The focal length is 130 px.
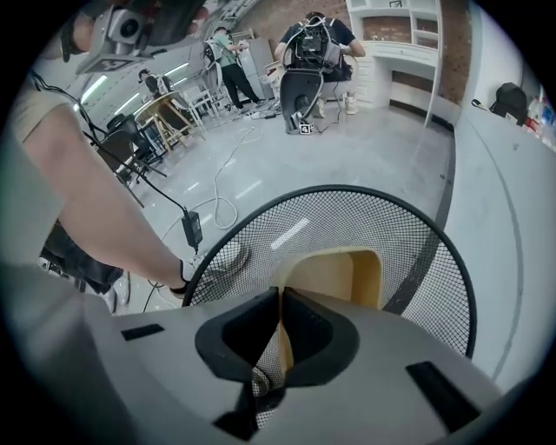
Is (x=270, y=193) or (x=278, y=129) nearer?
(x=270, y=193)

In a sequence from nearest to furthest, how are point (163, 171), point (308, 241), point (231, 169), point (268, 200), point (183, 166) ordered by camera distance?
point (308, 241)
point (268, 200)
point (231, 169)
point (183, 166)
point (163, 171)

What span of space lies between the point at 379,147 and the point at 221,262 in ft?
2.933

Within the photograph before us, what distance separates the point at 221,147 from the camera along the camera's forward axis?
3.321ft

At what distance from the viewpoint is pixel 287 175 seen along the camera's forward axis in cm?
56.3

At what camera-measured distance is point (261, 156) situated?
71.0 centimetres

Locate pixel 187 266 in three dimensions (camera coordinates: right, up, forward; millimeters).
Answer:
(-228, -108, 275)

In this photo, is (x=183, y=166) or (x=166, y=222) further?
(x=183, y=166)

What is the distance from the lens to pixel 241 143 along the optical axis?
3.000ft

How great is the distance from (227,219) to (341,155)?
0.607 meters

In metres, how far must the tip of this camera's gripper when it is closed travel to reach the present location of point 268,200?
0.422

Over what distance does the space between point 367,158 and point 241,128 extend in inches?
51.32

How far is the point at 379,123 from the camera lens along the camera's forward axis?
716 millimetres

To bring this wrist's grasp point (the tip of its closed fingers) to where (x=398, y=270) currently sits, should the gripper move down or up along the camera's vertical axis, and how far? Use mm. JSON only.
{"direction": "down", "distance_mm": 74}

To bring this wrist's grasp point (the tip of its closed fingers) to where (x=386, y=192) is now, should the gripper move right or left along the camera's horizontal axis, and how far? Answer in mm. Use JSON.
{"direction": "right", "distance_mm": 396}

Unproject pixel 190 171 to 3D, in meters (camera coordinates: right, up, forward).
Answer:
(-0.721, 0.412, 0.901)

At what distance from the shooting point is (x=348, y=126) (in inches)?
29.09

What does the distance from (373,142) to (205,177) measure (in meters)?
1.040

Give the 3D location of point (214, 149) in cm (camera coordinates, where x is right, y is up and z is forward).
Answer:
(-59.4, 65.6, 102.3)

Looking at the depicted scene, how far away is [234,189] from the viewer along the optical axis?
23.51 inches

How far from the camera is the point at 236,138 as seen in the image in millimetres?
1029

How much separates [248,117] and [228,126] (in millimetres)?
281

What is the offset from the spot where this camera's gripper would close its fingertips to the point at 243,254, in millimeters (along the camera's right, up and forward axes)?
(-102, -42, 273)

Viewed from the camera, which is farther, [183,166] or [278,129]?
[183,166]

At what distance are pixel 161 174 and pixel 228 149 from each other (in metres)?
0.915

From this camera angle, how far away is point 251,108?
1918 mm

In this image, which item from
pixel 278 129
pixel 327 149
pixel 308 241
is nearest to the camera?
pixel 308 241
